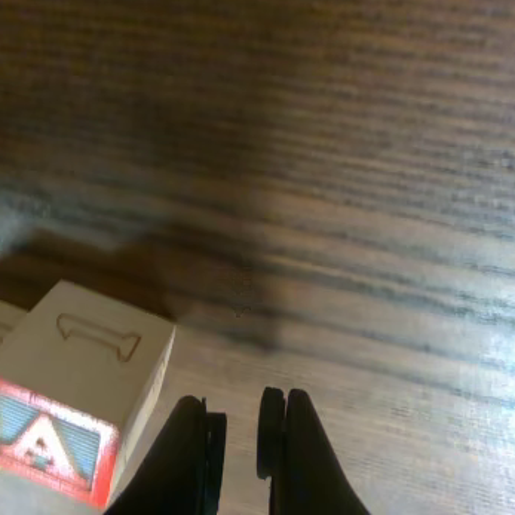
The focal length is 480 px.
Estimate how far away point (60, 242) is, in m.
0.108
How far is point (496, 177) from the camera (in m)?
0.076
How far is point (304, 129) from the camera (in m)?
0.081
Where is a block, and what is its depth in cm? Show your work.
Location: (70, 383)
Edges: (28, 477), (105, 296)
Size in the image = √((105 − 28)² + (477 − 296)²) = 197 px
Real size ≈ 4.0 cm
Depth = focal length × real size / size in the image = 480 × 4.0 / 197 = 9.7 cm
